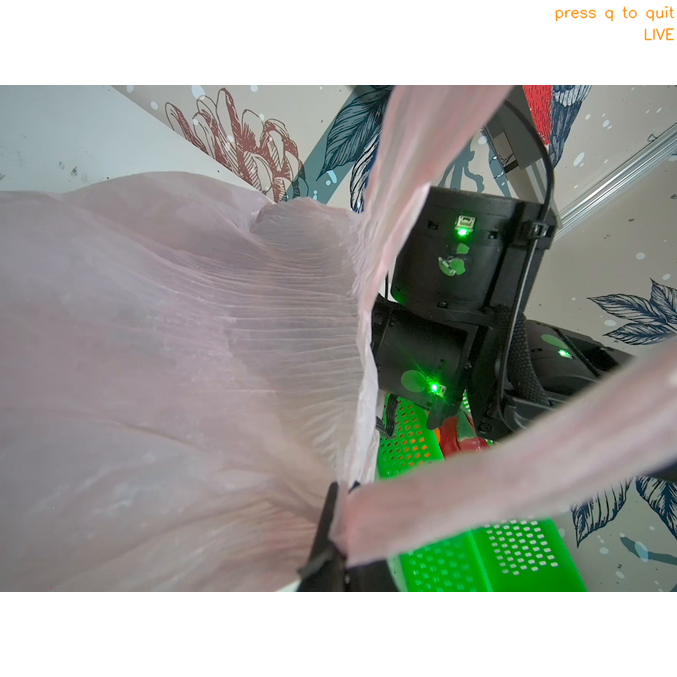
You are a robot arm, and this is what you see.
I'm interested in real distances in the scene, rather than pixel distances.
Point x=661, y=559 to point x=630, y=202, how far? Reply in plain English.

Straight line: 0.741 m.

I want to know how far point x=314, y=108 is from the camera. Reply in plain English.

That's 0.494 m.

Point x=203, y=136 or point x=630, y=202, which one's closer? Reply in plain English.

I'd say point x=203, y=136.

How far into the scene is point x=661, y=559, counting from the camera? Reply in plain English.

Estimated at 0.539 m.

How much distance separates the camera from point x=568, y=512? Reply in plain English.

About 0.650 m from the camera.

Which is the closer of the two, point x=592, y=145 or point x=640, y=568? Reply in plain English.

Looks like point x=640, y=568.

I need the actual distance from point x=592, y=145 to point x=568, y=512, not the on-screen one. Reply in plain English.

Looks like 0.806 m.

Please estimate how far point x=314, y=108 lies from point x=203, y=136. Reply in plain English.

Just about 0.196 m.

